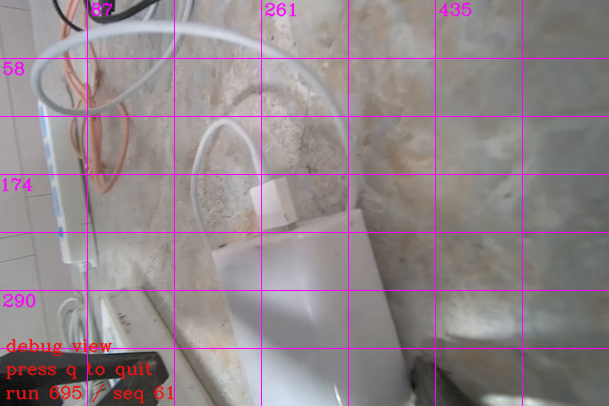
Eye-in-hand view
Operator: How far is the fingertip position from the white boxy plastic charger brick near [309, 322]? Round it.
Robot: roughly 2 cm
